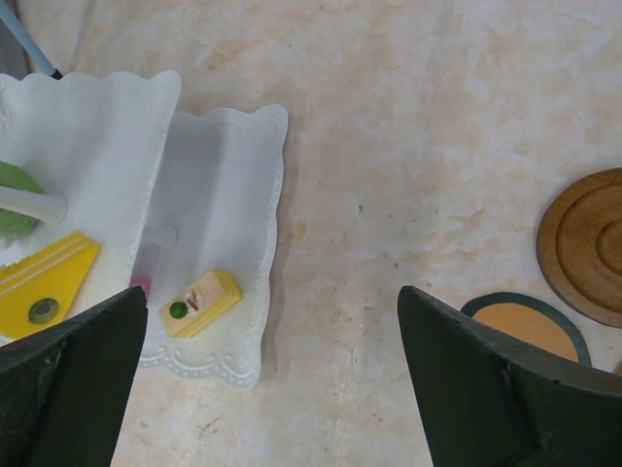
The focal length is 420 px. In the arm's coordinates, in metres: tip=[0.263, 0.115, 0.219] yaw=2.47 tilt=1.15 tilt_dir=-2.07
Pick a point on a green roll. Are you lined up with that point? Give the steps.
Green roll: pixel (13, 224)
Spot straight below the gripper: (367, 323)
Offset right in the picture ≈ -0.217 m
Offset up in the picture ≈ 0.063 m
Picture right, in the arm's axes = (cos(yaw), sin(yaw)) = (cos(2.47), sin(2.47)) = (-0.783, 0.622)
Picture up, in the arm's axes = (-sin(yaw), cos(yaw)) = (-0.622, -0.783)
Move = offset right × picture right + offset up × picture up = -0.217 × (-0.783, 0.622) + 0.063 × (-0.622, -0.783) = (0.131, -0.184) m
New position = tip + move = (0.263, 0.115) + (0.131, -0.184) = (0.394, -0.069) m
Distance to move = √(0.131² + (-0.184)²) = 0.226 m
Lined up (within 0.02 m)? 0.226 ≥ 0.02, so no
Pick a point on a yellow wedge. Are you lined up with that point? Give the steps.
Yellow wedge: pixel (32, 282)
Spot straight below the gripper: (367, 323)
Offset right in the picture ≈ -0.175 m
Offset up in the picture ≈ 0.019 m
Picture right, in the arm's axes = (cos(yaw), sin(yaw)) = (cos(2.47), sin(2.47)) = (-0.783, 0.622)
Picture up, in the arm's axes = (-sin(yaw), cos(yaw)) = (-0.622, -0.783)
Move = offset right × picture right + offset up × picture up = -0.175 × (-0.783, 0.622) + 0.019 × (-0.622, -0.783) = (0.125, -0.124) m
New position = tip + move = (0.263, 0.115) + (0.125, -0.124) = (0.388, -0.009) m
Distance to move = √(0.125² + (-0.124)²) = 0.176 m
Lined up (within 0.02 m)? 0.176 ≥ 0.02, so no
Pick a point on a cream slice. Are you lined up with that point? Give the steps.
Cream slice: pixel (201, 302)
Spot straight below the gripper: (367, 323)
Offset right in the picture ≈ -0.128 m
Offset up in the picture ≈ 0.017 m
Picture right, in the arm's axes = (cos(yaw), sin(yaw)) = (cos(2.47), sin(2.47)) = (-0.783, 0.622)
Picture up, in the arm's axes = (-sin(yaw), cos(yaw)) = (-0.622, -0.783)
Move = offset right × picture right + offset up × picture up = -0.128 × (-0.783, 0.622) + 0.017 × (-0.622, -0.783) = (0.090, -0.093) m
New position = tip + move = (0.263, 0.115) + (0.090, -0.093) = (0.353, 0.022) m
Distance to move = √(0.090² + (-0.093)²) = 0.129 m
Lined up (within 0.02 m)? 0.129 ≥ 0.02, so no
